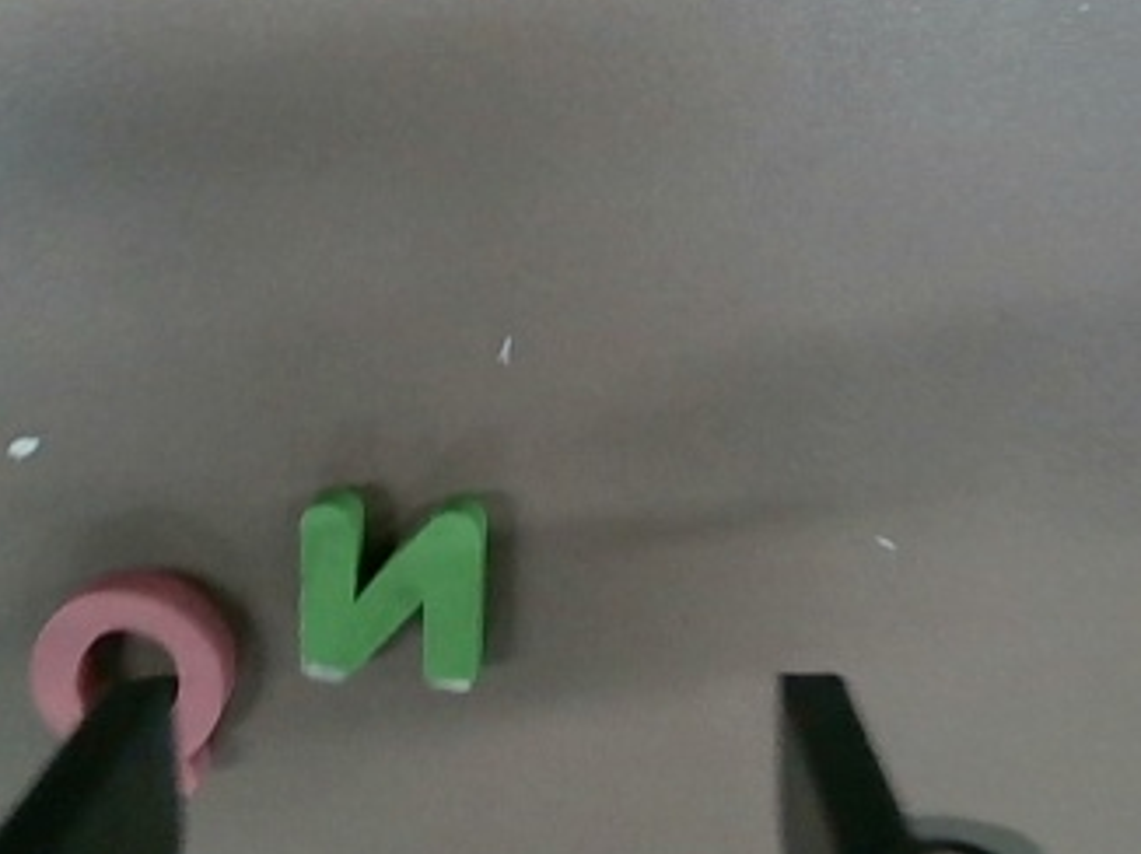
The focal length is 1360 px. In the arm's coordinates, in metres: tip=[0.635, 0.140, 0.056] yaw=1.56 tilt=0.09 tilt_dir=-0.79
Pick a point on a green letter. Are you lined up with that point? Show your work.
Green letter: at (435, 575)
Spot straight below the gripper: (520, 527)
Gap right in the image ≈ -0.013 m
Gap up in the image ≈ -0.005 m
Image right, in the arm's axes = (cos(yaw), sin(yaw)) = (cos(1.56), sin(1.56)) = (0.011, 1.000)
Image up, in the arm's axes = (-sin(yaw), cos(yaw)) = (-1.000, 0.011)
Move = gap right × image right + gap up × image up = -0.013 × (0.011, 1.000) + (-0.005) × (-1.000, 0.011) = (0.005, -0.013) m
Goal = tip + move = (0.635, 0.140) + (0.005, -0.013) = (0.640, 0.127) m
Length of the move = √(0.005² + (-0.013)²) = 0.014 m
Lined up (within 0.02 m)? 0.014 < 0.02, so yes
